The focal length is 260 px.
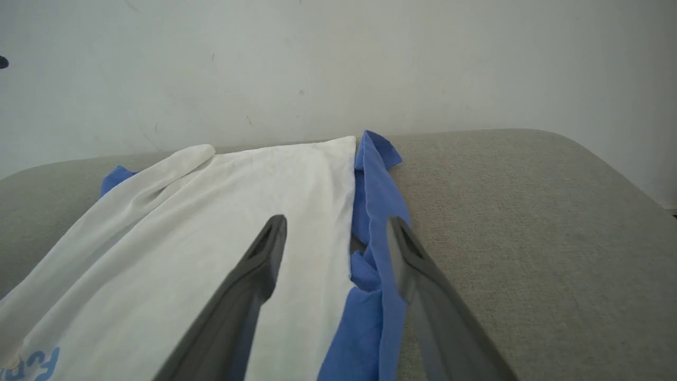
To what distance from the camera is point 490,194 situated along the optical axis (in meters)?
0.270

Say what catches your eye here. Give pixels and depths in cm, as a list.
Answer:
- crumpled blue sleeve (378, 211): 20.2 cm

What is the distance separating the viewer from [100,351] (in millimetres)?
178

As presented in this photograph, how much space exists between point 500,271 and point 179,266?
0.866 ft

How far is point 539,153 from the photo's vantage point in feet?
1.109

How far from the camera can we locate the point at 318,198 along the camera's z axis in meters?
0.269

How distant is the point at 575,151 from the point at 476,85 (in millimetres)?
201

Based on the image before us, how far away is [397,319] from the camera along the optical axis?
15.5cm

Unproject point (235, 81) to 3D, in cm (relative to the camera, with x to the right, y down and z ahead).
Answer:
(-20.0, -21.0, 50.6)

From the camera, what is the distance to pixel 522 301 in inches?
7.12

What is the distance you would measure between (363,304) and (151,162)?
16.97 inches

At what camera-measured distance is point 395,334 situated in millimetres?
150

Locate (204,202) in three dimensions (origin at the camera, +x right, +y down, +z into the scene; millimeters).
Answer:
(-149, 15, 290)

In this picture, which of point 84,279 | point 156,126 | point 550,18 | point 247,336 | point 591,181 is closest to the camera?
point 247,336

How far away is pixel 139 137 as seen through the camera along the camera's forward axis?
23.79 inches

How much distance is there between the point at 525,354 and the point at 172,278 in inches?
10.33

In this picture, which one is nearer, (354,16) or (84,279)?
(84,279)

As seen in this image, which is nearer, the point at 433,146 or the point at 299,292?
the point at 299,292
